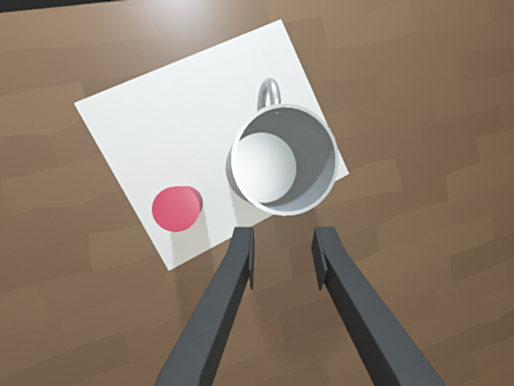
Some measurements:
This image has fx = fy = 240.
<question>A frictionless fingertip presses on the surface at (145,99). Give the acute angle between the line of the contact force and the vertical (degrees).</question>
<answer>Roughly 0 deg.</answer>
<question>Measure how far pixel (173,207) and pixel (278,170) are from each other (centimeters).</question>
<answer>Roughly 13.8 cm.</answer>
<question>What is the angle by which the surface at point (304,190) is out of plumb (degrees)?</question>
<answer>Roughly 0 deg.</answer>
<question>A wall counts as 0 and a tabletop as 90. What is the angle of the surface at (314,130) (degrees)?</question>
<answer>Roughly 0 deg.</answer>
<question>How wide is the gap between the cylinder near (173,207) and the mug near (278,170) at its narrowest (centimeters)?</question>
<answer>Roughly 3.6 cm.</answer>
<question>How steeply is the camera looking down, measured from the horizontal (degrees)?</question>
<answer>Roughly 79 deg.</answer>
